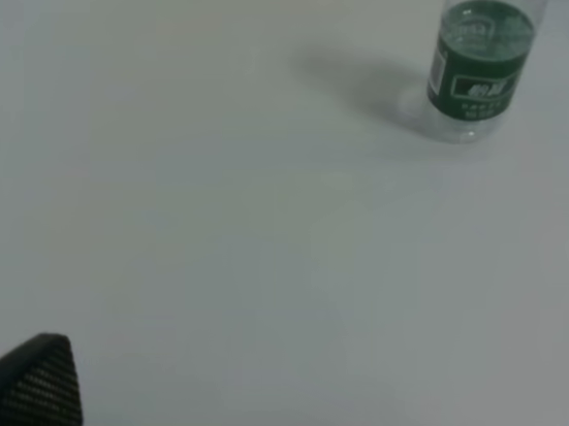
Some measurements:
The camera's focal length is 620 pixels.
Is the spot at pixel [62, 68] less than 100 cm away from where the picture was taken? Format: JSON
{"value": true}
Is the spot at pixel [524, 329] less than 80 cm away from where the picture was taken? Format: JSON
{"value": true}
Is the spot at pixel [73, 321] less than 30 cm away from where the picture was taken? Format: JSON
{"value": false}
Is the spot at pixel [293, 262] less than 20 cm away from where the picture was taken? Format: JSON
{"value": false}
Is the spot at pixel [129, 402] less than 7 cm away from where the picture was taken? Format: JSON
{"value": false}
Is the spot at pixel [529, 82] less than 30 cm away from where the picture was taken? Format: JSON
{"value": false}
